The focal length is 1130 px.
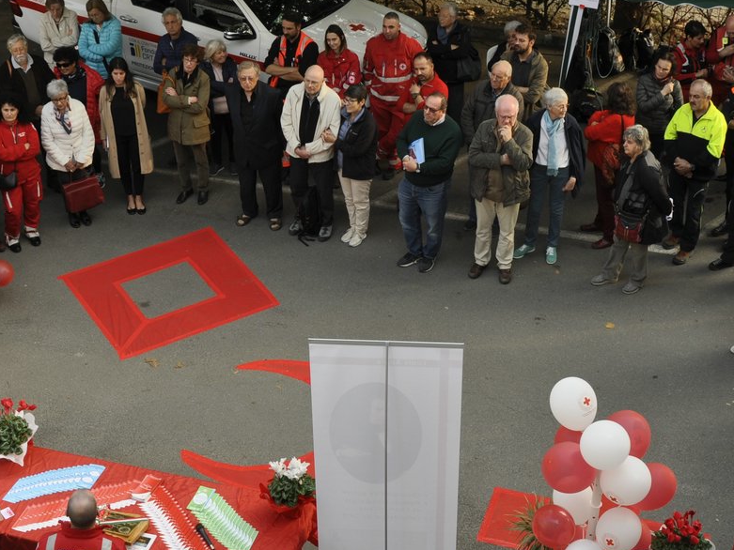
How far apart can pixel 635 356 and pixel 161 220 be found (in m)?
4.93

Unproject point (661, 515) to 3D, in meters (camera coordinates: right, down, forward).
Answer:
(2.04, 1.67, 7.70)

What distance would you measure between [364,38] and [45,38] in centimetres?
343

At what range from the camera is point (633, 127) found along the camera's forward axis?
30.9 feet

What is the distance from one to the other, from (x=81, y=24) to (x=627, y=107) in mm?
6196

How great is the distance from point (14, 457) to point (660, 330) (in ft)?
17.4

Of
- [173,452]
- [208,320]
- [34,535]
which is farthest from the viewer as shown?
[208,320]

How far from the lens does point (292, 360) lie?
9.21 meters

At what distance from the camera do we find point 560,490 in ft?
19.8

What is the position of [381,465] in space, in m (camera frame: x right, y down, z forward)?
(0.08, 1.07, 6.25)

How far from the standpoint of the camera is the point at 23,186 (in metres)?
10.6

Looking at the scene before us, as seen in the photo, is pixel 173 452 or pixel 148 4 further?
pixel 148 4

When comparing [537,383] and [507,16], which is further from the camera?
[507,16]

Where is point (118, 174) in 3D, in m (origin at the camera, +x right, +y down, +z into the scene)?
(-2.44, -0.99, 11.31)

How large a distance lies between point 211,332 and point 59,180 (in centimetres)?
282

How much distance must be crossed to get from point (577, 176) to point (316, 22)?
392 cm

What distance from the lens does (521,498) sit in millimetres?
7735

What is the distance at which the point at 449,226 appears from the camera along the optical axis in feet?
36.7

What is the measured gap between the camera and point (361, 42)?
12398 mm

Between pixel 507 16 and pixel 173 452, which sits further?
pixel 507 16

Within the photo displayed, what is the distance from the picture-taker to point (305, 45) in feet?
38.0

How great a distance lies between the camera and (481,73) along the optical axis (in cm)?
1291

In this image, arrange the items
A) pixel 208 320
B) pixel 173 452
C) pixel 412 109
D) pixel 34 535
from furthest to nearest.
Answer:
pixel 412 109, pixel 208 320, pixel 173 452, pixel 34 535
